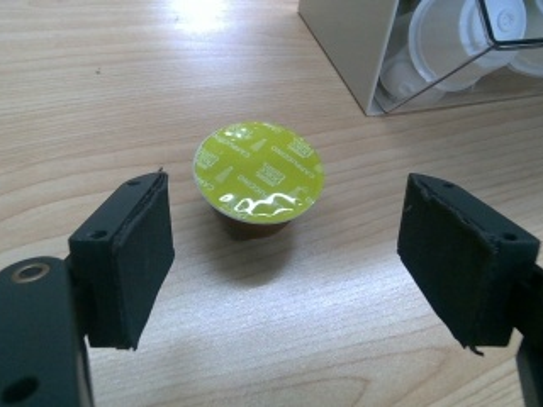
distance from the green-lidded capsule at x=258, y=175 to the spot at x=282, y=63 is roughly 135 mm
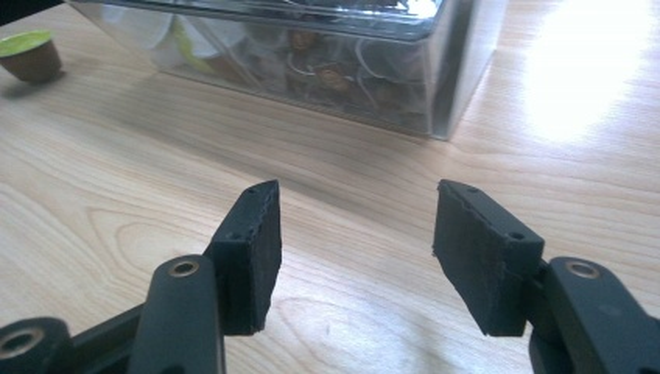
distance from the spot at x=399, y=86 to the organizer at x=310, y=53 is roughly 48 mm
